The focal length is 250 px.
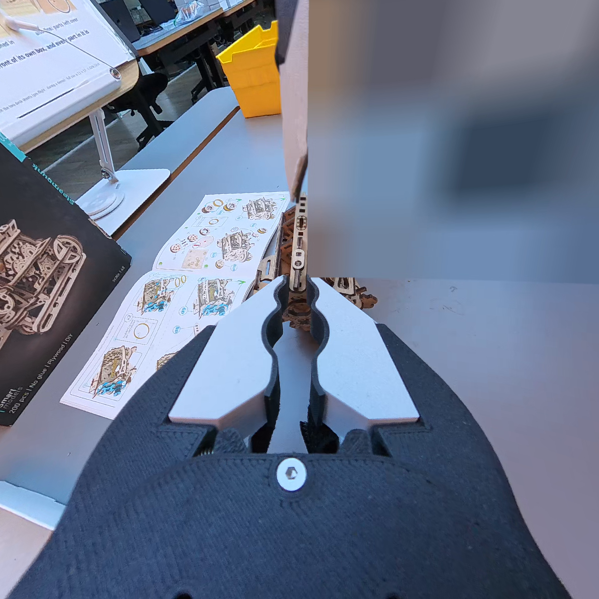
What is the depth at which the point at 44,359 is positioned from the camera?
23.8 centimetres

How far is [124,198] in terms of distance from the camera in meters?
0.423

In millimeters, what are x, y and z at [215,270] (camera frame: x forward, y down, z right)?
(279, -32, -93)

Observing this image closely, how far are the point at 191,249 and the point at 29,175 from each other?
14.2 cm

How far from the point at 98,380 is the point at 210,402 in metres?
0.229

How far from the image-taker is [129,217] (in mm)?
396

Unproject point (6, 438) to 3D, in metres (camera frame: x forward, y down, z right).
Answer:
(0.214, 0.118, -0.250)

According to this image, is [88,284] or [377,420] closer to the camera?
[377,420]

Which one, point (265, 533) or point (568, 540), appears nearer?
point (265, 533)

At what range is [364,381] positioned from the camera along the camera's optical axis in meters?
0.073

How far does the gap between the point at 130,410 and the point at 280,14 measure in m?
0.177

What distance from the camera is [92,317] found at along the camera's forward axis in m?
0.278

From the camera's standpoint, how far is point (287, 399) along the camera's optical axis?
7.31 inches

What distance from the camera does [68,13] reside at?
0.307 meters

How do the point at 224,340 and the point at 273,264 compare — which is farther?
the point at 273,264

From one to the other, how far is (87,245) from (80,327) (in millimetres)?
87

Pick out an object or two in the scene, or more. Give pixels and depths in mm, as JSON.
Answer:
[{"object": "black product box", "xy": [39, 275], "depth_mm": 229}, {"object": "open instruction booklet", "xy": [200, 259], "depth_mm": 290}]

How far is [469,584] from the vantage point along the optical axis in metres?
0.038
